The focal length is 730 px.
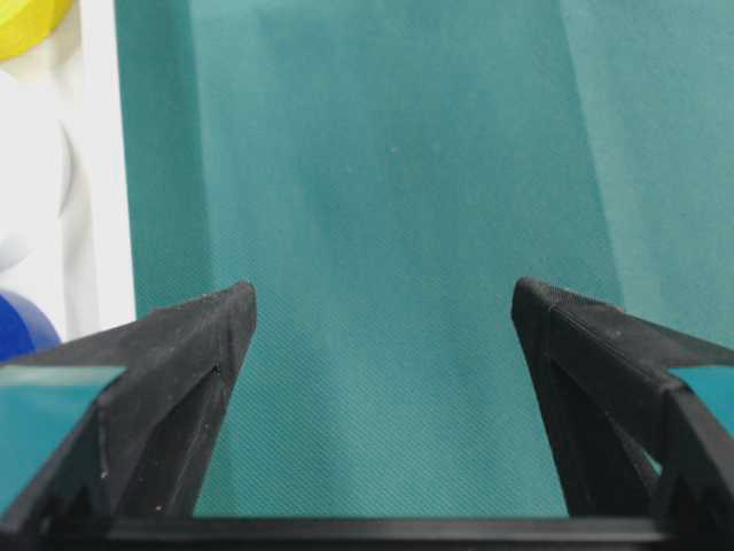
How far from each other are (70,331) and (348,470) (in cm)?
10.8

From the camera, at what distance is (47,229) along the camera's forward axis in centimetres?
26.1

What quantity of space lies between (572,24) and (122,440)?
0.729 feet

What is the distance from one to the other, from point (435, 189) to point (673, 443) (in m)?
0.170

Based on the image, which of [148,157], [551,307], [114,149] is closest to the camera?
[551,307]

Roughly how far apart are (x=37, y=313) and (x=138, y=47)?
10.7cm

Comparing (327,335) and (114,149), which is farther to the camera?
(327,335)

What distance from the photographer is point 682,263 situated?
0.780 ft

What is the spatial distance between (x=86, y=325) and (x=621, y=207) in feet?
0.615

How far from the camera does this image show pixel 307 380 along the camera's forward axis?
24.4 centimetres

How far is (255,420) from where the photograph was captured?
0.796 ft

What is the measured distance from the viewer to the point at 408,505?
23.1 cm

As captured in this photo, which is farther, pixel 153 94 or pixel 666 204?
pixel 153 94

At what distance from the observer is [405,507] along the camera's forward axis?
0.231 metres

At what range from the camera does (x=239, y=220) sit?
25.9 cm

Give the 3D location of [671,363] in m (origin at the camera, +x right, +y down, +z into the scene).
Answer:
(0.046, 0.013, 0.106)

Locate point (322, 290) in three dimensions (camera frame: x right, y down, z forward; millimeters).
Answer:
(-11, 7, 250)

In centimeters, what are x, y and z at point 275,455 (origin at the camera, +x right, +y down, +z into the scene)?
(-2.6, 6.0, 23.9)

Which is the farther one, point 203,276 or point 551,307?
point 203,276

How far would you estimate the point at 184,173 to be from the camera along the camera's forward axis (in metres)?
0.265

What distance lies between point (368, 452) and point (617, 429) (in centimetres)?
11.9

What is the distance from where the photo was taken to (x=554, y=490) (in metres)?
0.227

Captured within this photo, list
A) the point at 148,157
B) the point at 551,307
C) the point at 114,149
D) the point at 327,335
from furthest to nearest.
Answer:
the point at 148,157 > the point at 327,335 > the point at 114,149 > the point at 551,307
